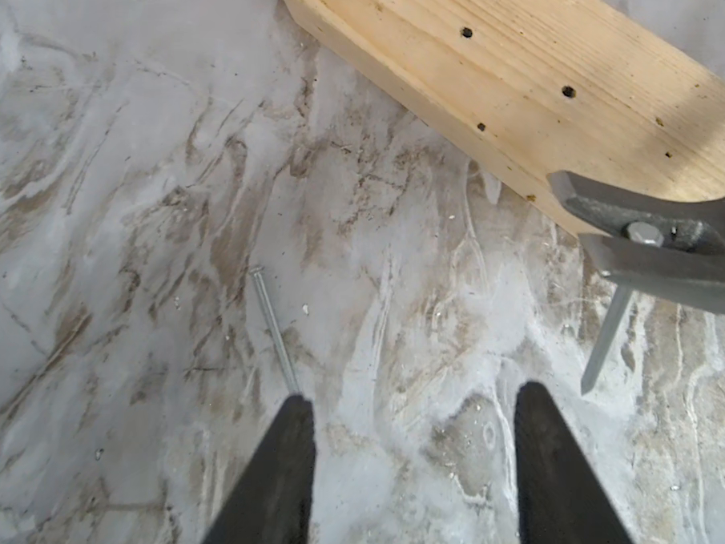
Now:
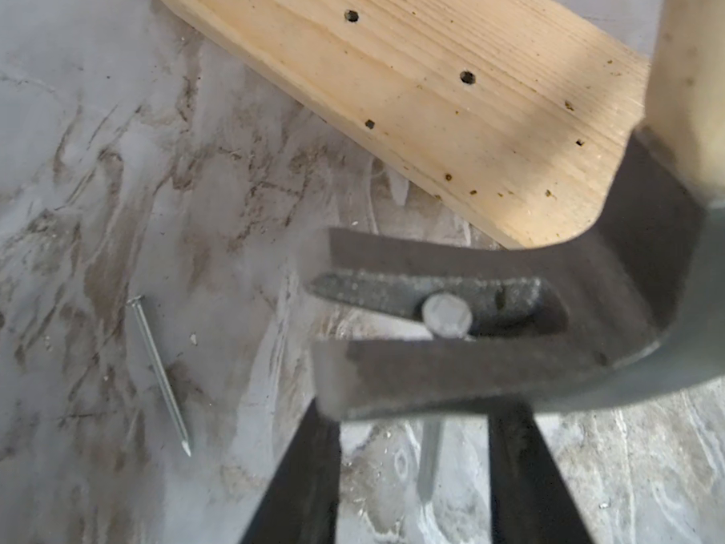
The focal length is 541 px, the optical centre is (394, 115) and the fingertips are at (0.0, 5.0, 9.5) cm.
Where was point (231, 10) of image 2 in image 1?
[361, 21]
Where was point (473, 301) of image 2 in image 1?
[661, 229]
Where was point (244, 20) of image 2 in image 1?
[372, 31]
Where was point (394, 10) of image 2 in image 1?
[504, 29]
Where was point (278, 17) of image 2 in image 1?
[401, 29]
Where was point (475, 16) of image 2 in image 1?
[576, 38]
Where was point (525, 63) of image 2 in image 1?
[620, 82]
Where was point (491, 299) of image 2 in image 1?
[670, 231]
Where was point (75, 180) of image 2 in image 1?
[205, 162]
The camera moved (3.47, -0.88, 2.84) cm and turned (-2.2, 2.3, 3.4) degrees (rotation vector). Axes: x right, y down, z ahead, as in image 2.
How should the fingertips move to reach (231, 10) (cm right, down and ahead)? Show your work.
In image 1: (361, 21)
Lens distortion: small
With the camera's turn undone = (361, 21) rotated by (2.2, -2.3, -3.4) degrees = (333, 2)
Disparity in x = 333 - 231 = 102 px
Pixels from centre = 333 - 394 = -61 px
Depth = (focal length * move right - pixels from centre * move ahead) / disparity = (541 * 3.47 - (-61) * 2.84) / 102 = (1877.27 - (-173.24)) / 102 = 2050.51 / 102 = 20.1 cm
Right of the camera ~ -6.1 cm
Down from the camera ~ -3.7 cm
Offset = (right, down, depth) - fingertips = (-6.1, -3.7, 20.1) - (0.0, 5.0, 9.5) = (-6.1, -8.7, 10.6) cm
If I closed now, would that point be between the fingertips? no
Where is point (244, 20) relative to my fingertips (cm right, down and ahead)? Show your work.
In image 1: (372, 31)
Lens distortion: small
With the camera's turn undone = (372, 31) rotated by (2.2, -2.3, -3.4) degrees = (344, 11)
Disparity in x = 344 - 244 = 100 px
Pixels from centre = 344 - 394 = -50 px
Depth = (focal length * move right - pixels from centre * move ahead) / disparity = (541 * 3.47 - (-50) * 2.84) / 100 = (1877.27 - (-142)) / 100 = 2019.27 / 100 = 20.2 cm
Right of the camera ~ -5.6 cm
Down from the camera ~ -3.3 cm
Offset = (right, down, depth) - fingertips = (-5.6, -3.3, 20.2) - (0.0, 5.0, 9.5) = (-5.6, -8.3, 10.7) cm
If I closed now, would that point be between the fingertips? no
